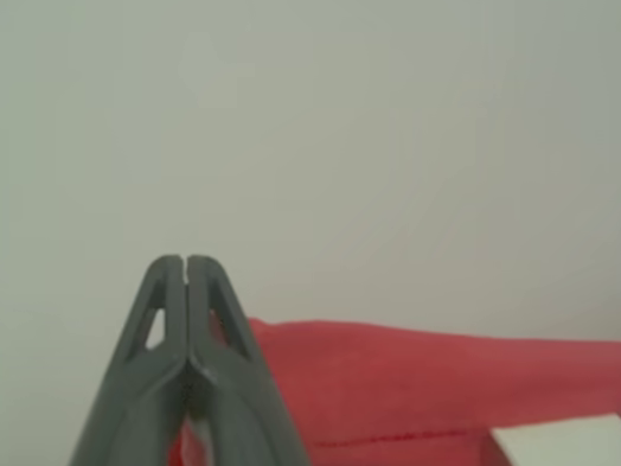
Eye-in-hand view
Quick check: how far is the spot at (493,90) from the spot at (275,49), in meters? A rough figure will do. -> About 0.13 m apart.
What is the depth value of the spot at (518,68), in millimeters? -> 353 mm from the camera.
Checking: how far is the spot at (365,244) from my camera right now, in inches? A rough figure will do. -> Around 13 in.
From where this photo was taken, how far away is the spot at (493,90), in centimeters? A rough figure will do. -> The camera is 34 cm from the spot at (493,90).
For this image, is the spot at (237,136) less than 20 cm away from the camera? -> nope
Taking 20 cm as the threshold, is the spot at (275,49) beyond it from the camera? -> yep
